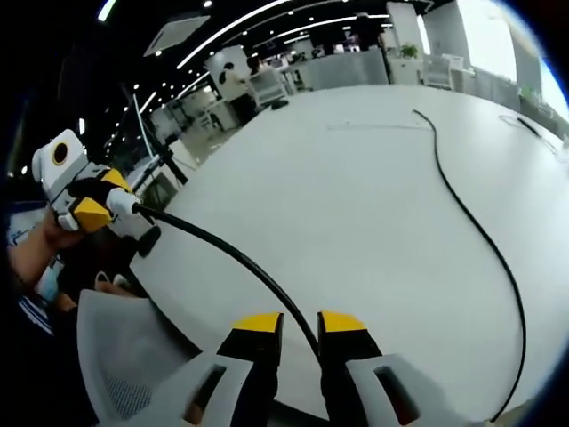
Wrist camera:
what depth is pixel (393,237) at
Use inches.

8.7

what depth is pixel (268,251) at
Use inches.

10.8

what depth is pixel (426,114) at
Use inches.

16.0

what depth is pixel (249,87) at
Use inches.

94.2

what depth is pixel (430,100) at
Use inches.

18.8

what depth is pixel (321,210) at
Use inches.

11.5

